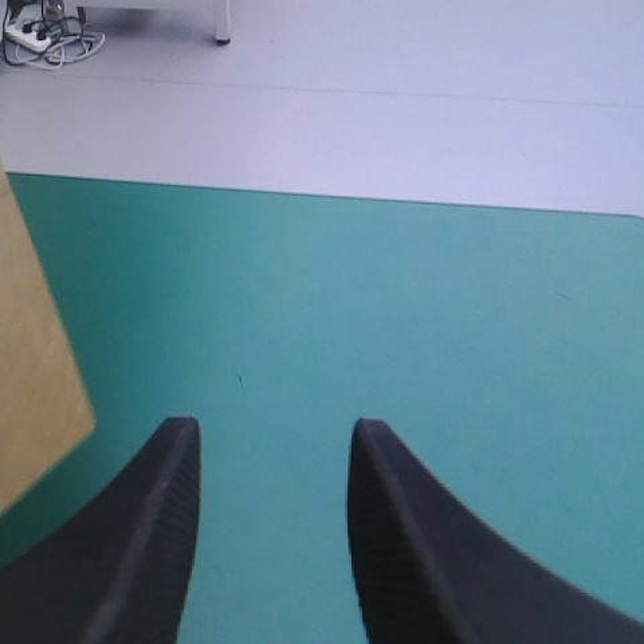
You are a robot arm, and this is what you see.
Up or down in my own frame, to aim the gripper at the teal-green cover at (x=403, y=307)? Down.
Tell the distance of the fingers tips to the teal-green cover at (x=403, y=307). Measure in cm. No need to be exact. 40 cm.
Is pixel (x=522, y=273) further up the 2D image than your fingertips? Yes.
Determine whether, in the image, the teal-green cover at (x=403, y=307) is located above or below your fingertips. Above.
